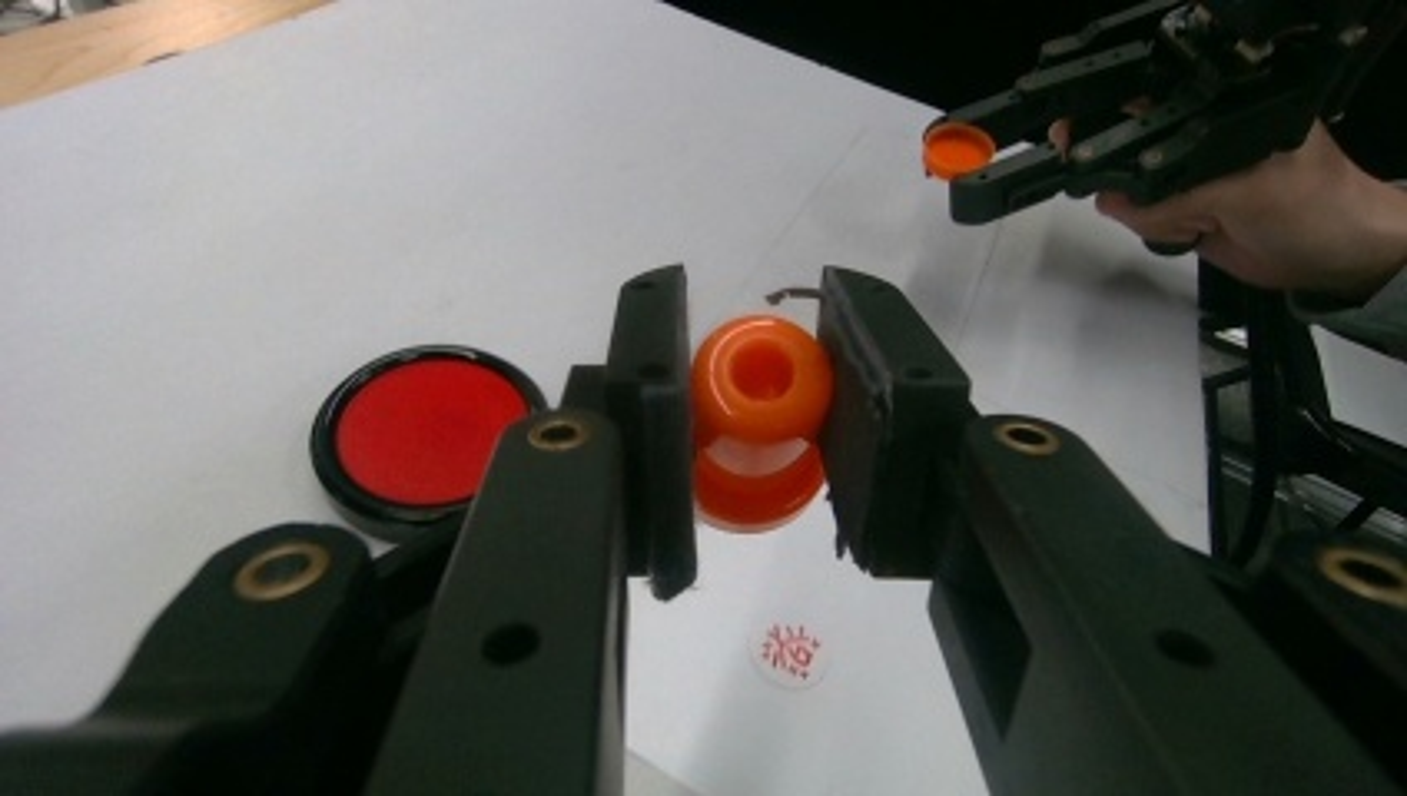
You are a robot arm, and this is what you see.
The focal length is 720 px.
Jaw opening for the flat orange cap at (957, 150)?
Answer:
~0.026 metres.
